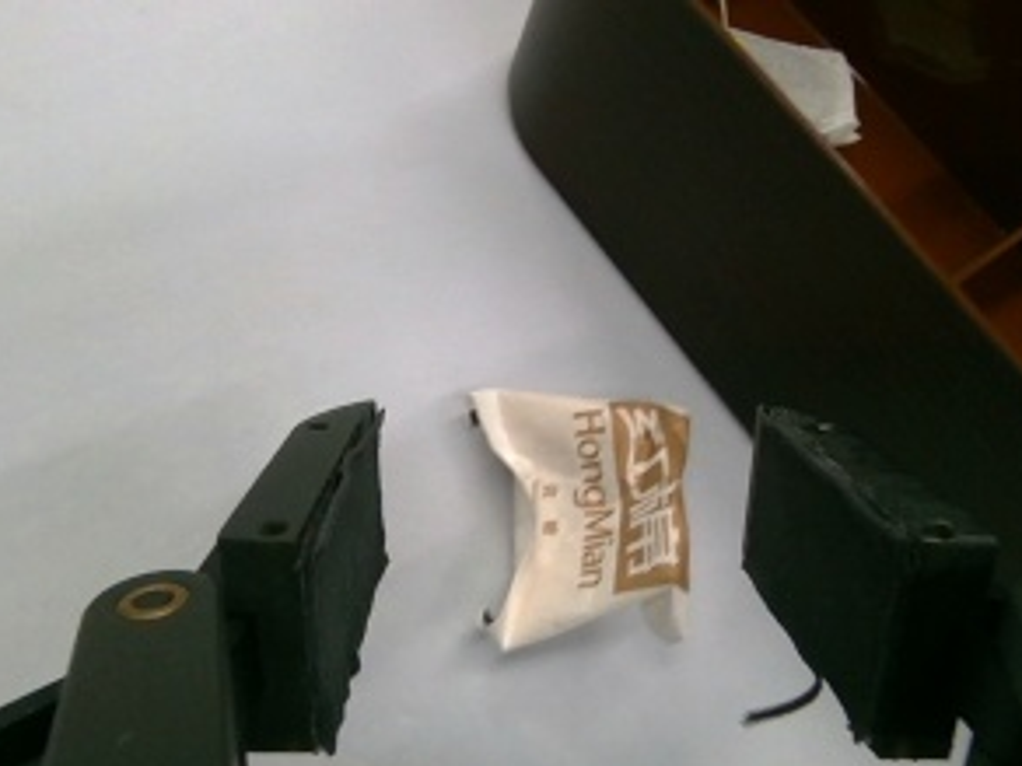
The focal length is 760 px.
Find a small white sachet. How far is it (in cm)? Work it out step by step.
Pixel: (593, 515)
Endpoints: (581, 400), (581, 624)
Apparent size = 624 - 400 = 224 px
True size: about 4.4 cm
Distance = focal length * true size / apparent size = 760 * 4.4 / 224 = 14.9 cm
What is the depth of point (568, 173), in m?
0.184
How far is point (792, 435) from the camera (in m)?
0.086
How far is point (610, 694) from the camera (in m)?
0.145
